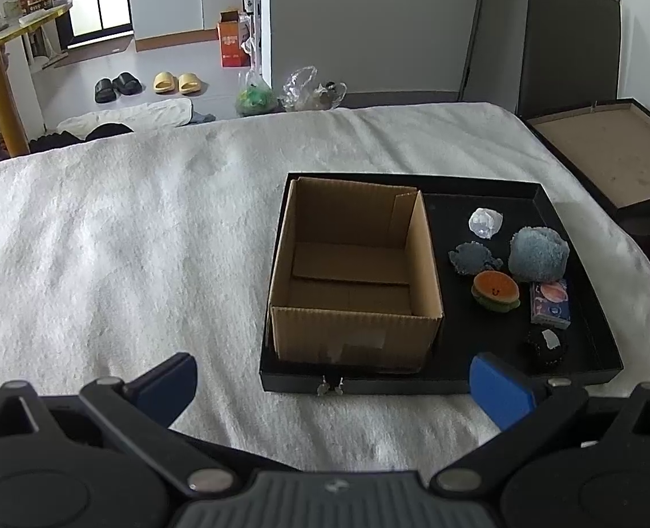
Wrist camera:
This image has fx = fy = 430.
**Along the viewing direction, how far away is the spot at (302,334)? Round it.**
Measured from the camera, the spot at (302,334) is 35 cm away.

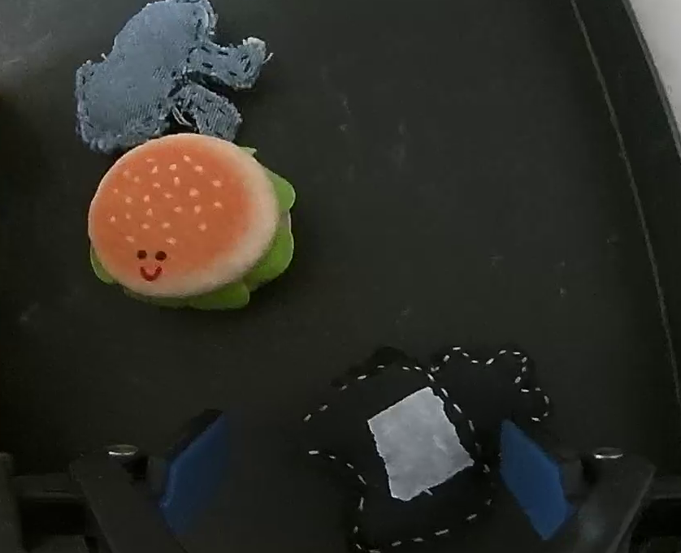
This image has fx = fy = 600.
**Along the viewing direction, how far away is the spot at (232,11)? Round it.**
Measured from the camera, the spot at (232,11) is 19 cm away.

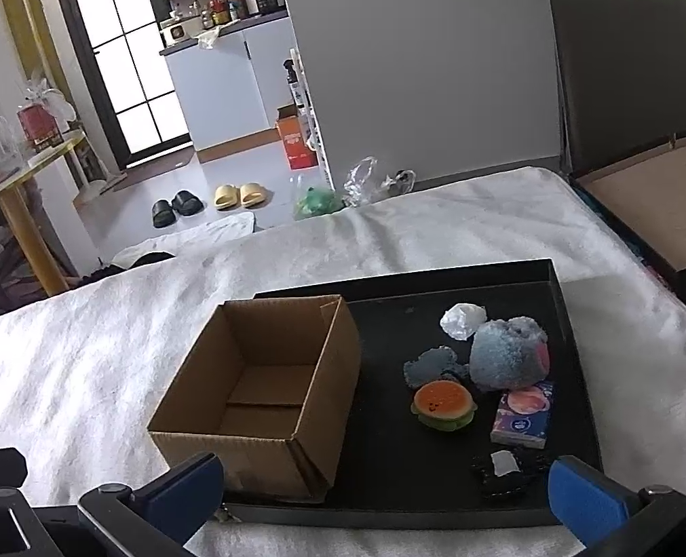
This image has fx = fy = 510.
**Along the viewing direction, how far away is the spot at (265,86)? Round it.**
Measured from the camera, the spot at (265,86) is 260 cm away.

